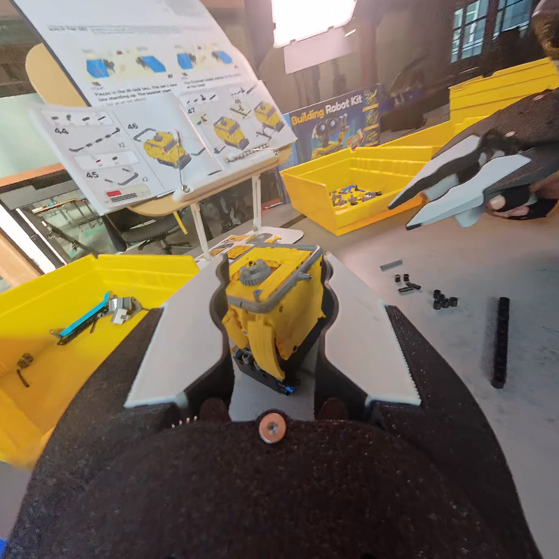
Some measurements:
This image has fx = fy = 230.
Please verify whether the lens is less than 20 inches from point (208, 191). Yes
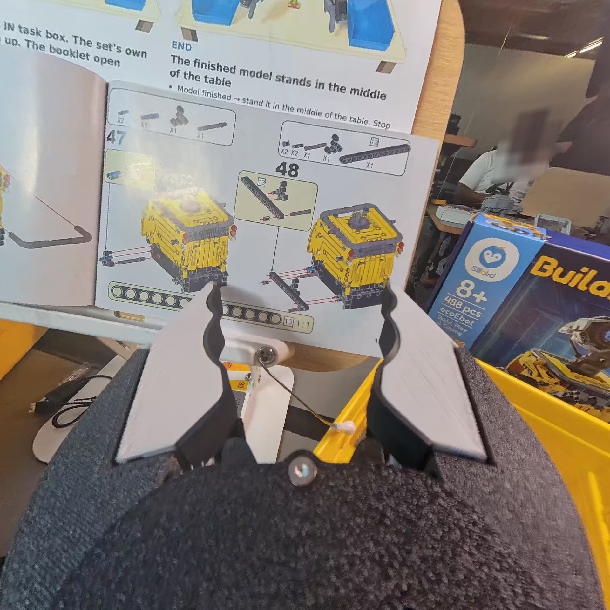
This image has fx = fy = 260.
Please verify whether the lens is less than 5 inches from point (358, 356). No
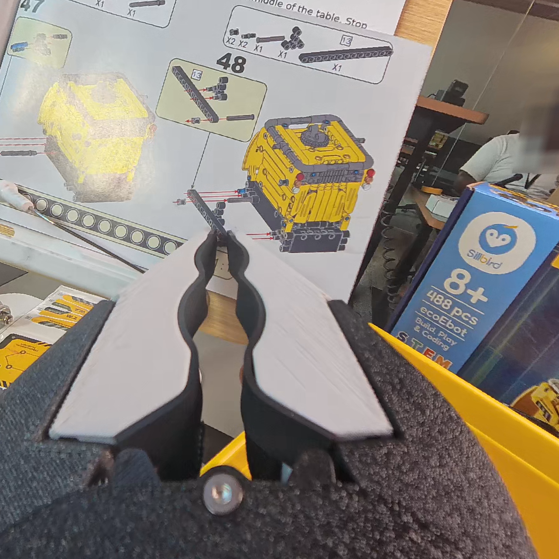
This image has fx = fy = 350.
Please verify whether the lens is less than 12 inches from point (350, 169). Yes
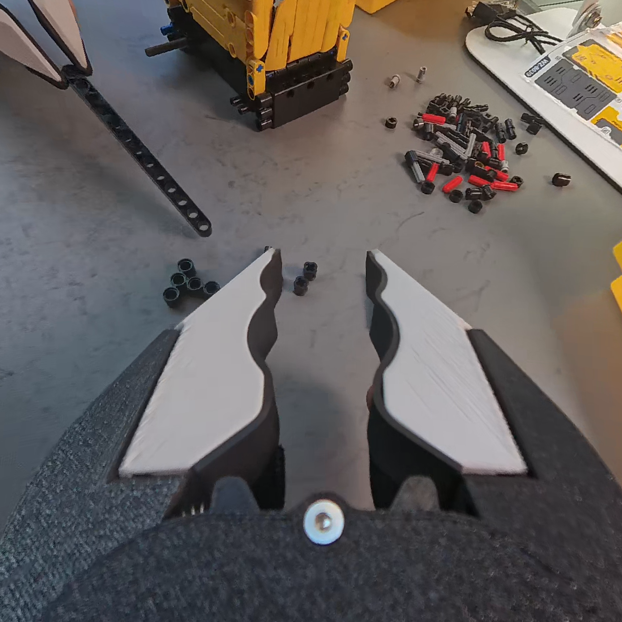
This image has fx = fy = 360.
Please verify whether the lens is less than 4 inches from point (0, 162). No
